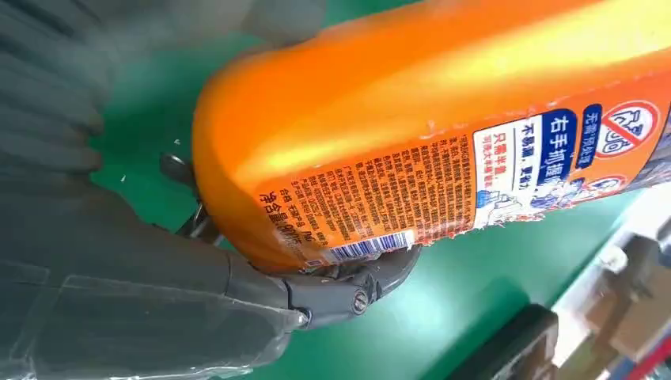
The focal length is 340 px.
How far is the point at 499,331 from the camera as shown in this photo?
0.537 meters

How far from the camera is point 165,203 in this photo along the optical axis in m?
0.175

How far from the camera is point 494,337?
53.4 cm

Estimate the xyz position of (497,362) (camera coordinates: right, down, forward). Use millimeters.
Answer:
(243, 256, 509)

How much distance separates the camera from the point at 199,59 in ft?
0.497

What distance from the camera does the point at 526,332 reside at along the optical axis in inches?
20.38

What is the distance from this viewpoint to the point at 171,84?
0.150 metres

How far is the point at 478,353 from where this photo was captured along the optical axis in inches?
20.82

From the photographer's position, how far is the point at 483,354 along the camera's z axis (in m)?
0.524

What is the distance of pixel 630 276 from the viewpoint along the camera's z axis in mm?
688

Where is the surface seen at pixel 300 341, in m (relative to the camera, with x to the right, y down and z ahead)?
(-0.031, 0.130, 0.297)
